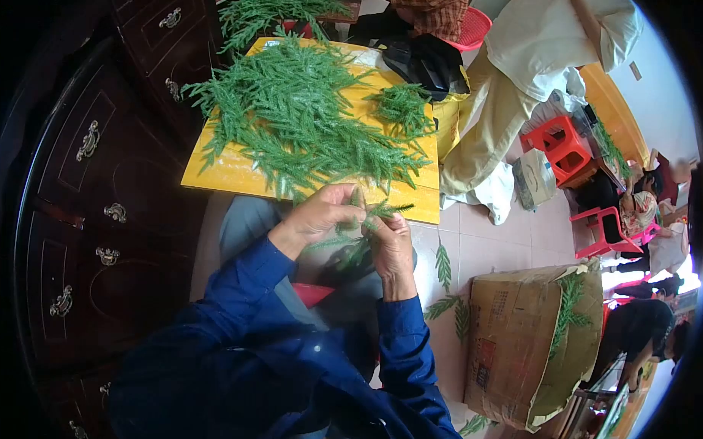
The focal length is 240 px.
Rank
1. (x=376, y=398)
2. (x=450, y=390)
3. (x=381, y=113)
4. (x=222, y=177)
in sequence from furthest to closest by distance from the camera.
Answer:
(x=450, y=390) → (x=381, y=113) → (x=222, y=177) → (x=376, y=398)

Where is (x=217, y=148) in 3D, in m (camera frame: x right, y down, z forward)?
(-0.304, -0.164, 0.455)

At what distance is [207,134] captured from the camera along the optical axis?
0.469 meters

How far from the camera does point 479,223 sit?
1.126 m

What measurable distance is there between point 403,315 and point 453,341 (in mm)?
846

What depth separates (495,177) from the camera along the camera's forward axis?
41.58 inches

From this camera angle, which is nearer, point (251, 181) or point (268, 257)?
point (268, 257)

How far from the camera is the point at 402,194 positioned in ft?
1.654

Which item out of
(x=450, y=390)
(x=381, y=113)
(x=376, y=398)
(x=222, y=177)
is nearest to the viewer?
(x=376, y=398)

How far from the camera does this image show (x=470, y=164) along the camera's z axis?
0.891 meters

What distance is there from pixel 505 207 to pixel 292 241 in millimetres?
1225

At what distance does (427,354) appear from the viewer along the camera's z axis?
35.4 cm

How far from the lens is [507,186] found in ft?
3.592

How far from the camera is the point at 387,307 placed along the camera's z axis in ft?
1.195

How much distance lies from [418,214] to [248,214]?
356 millimetres

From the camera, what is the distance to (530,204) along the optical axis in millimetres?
1160

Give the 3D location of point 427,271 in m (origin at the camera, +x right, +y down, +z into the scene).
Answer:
(0.347, 0.234, 1.006)

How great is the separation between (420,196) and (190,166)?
53.9 cm

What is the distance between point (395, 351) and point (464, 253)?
0.860 metres

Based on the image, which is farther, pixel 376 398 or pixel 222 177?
pixel 222 177

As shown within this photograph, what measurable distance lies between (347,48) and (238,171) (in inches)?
21.51

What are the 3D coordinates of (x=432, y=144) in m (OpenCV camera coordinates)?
(0.208, -0.192, 0.555)
